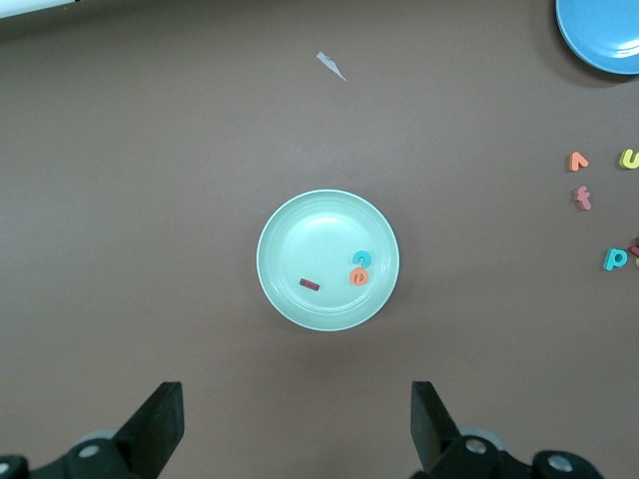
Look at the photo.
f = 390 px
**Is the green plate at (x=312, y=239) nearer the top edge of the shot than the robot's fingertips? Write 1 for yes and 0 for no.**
1

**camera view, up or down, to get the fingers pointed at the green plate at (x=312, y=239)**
up

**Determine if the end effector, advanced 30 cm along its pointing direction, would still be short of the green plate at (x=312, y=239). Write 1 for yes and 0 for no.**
1

